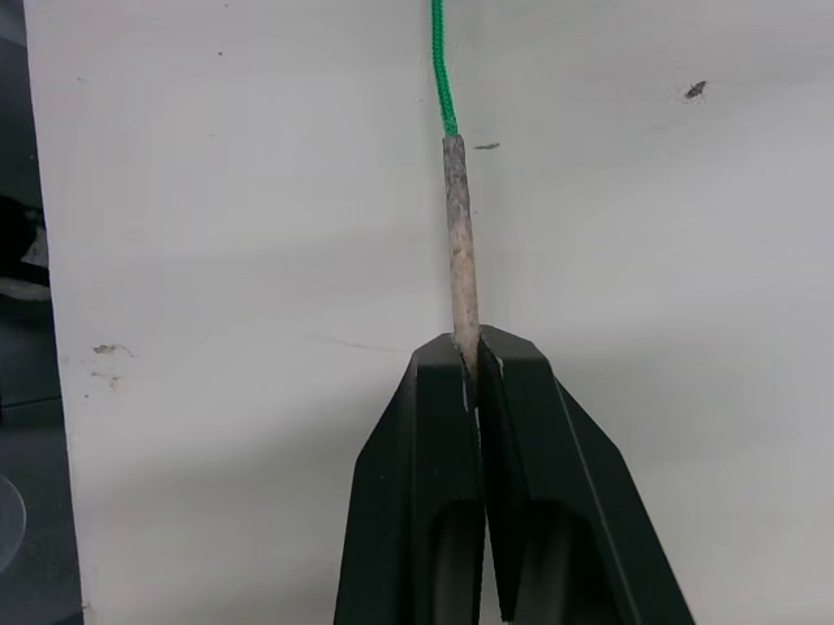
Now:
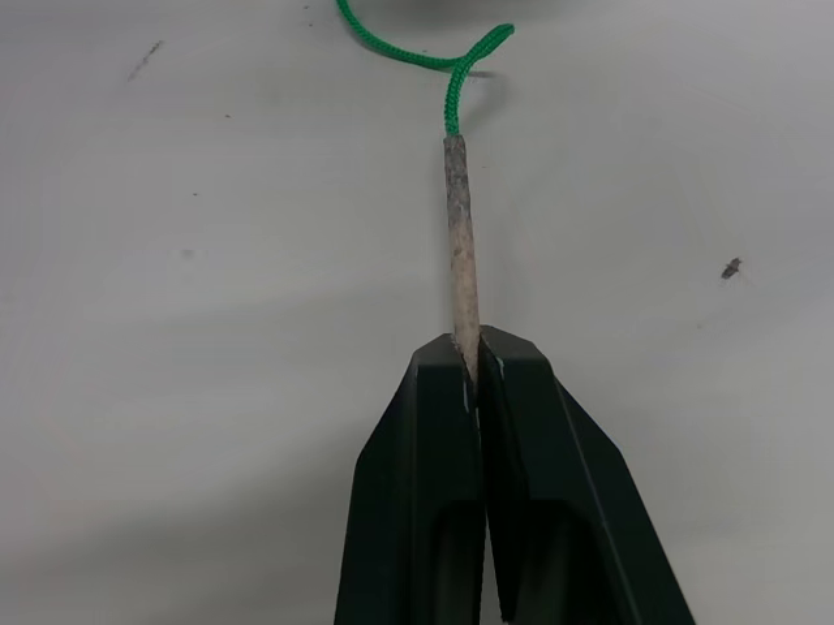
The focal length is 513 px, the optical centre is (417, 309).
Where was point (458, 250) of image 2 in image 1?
moved
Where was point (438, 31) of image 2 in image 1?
out of view
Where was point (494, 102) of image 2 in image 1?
out of view
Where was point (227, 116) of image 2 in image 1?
out of view
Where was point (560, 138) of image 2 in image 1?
out of view
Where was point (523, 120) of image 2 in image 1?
out of view
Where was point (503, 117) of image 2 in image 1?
out of view
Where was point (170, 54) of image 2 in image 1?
out of view
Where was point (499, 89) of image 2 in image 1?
out of view
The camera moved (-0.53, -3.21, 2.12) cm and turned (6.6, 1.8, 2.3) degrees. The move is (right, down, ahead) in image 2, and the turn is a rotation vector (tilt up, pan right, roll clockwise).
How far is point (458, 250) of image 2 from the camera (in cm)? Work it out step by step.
Match in image 1: it moved, so can't triangulate
Depth by eye ≈ 10.4 cm
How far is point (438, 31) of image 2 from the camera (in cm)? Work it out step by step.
Match in image 1: out of view, so can't triangulate
Depth by eye ≈ 14.6 cm
